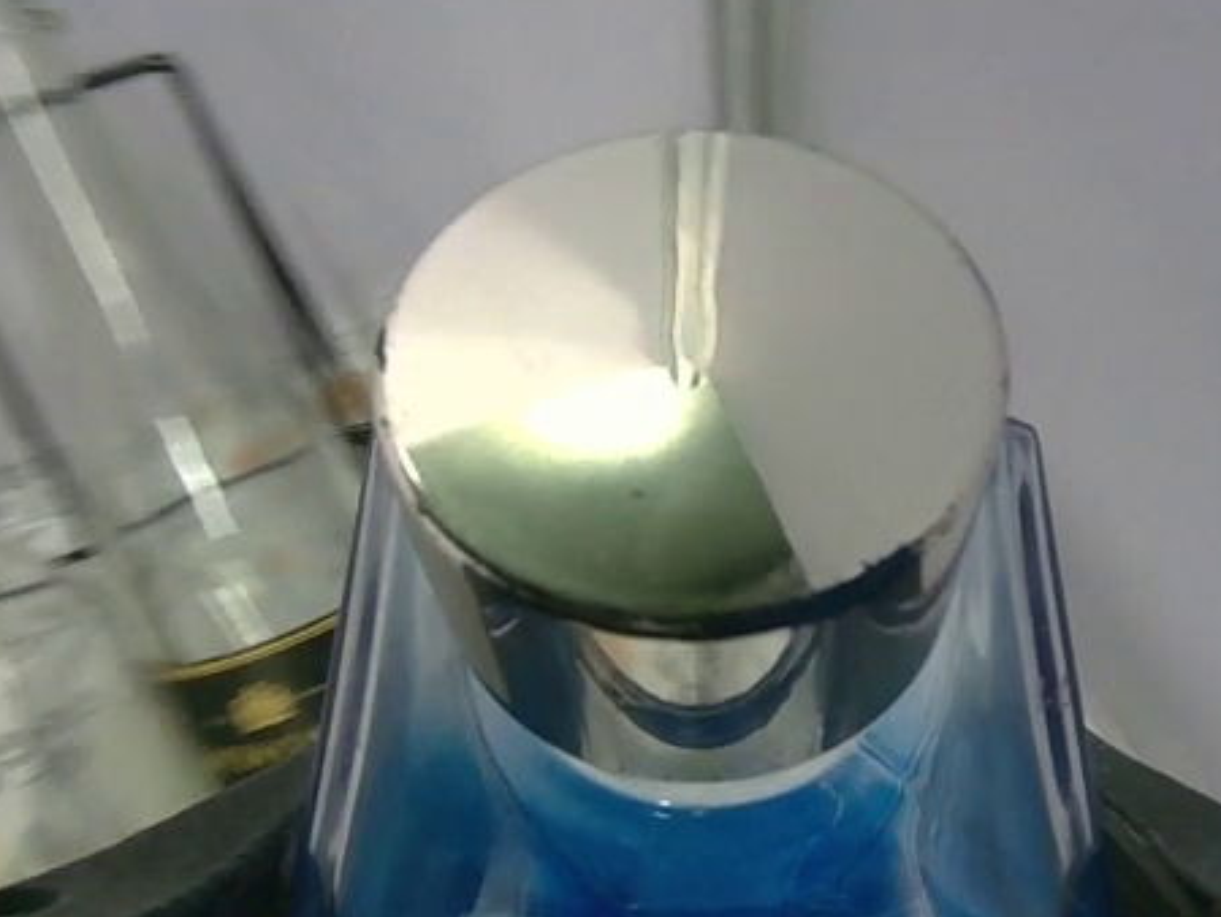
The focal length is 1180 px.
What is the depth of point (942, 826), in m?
0.09
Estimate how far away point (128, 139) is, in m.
0.33
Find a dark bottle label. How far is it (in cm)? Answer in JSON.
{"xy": [242, 693], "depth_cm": 33.5}
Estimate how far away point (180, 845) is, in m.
0.09
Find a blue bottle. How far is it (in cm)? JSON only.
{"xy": [706, 896], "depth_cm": 8.4}
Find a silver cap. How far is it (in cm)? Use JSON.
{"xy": [690, 421], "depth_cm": 7.0}
